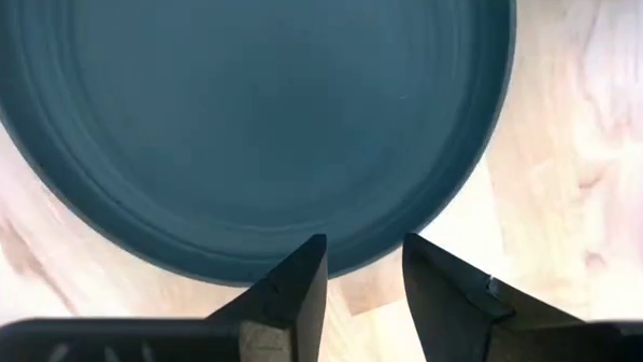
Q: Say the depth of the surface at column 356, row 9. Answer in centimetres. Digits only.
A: 14.8
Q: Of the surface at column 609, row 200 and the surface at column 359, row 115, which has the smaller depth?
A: surface at column 359, row 115
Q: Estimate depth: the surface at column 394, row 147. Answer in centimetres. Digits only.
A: 16.7
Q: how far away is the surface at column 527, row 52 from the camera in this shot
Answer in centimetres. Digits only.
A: 16.0
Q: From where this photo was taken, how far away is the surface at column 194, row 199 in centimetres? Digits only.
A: 16.9
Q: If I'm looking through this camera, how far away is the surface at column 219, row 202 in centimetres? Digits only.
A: 17.0
